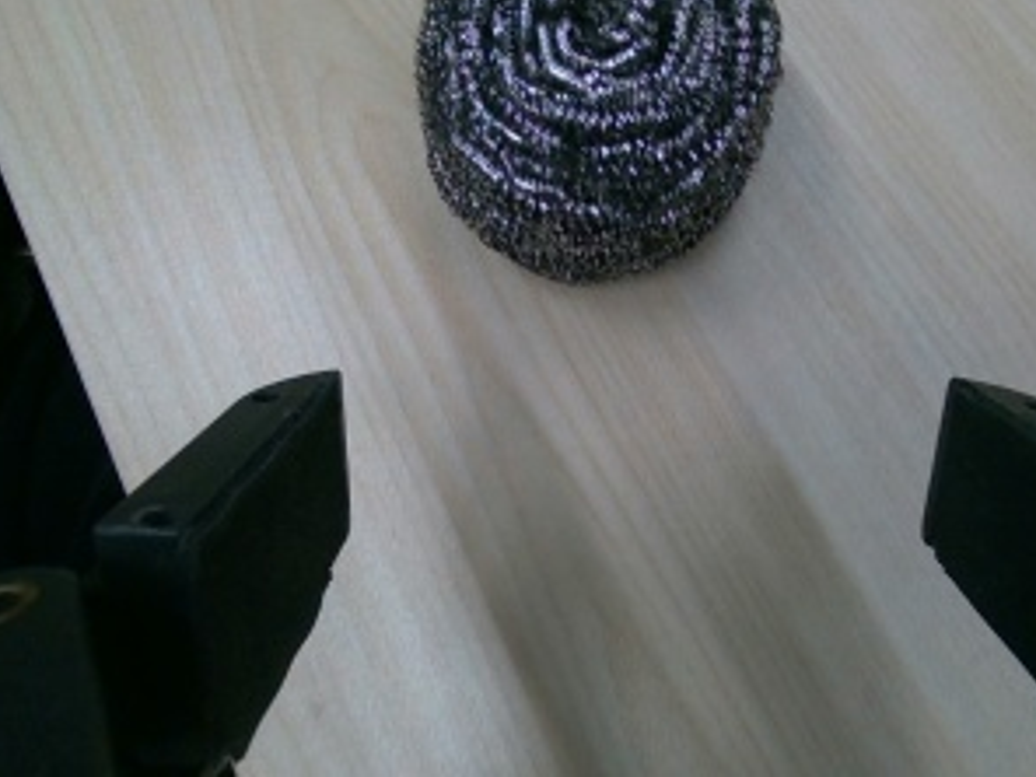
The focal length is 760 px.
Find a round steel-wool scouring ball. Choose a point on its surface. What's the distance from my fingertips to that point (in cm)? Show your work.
Where the fingertips would meet: at (622, 400), depth ≈ 11.2 cm
Round steel-wool scouring ball: at (603, 36), depth ≈ 10.8 cm
Forward = object depth - fingertip depth = 10.8 - 11.2 = -0.4 cm
Right of the fingertips ≈ -0.3 cm
Down from the fingertips ≈ -5.2 cm
Straight-line distance = √(forward² + right² + down²) = √((-0.4)² + (-0.3)² + (-5.2)²) = 5.2 cm
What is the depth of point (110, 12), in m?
0.16
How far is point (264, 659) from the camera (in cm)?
7.2
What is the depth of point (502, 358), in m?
0.14
